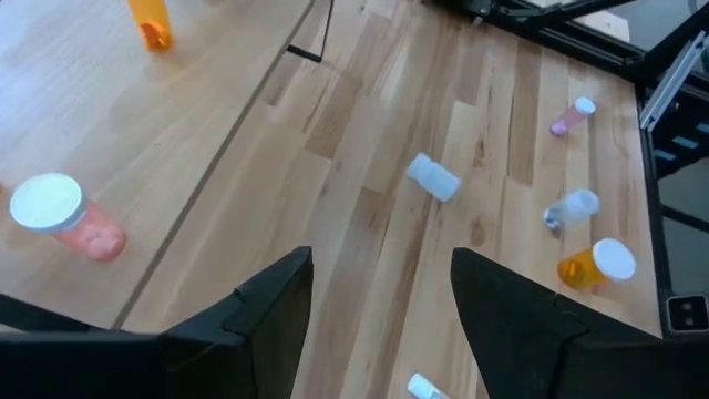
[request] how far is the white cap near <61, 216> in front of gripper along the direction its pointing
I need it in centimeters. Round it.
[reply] 5 cm.
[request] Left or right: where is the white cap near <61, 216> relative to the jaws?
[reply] Left.
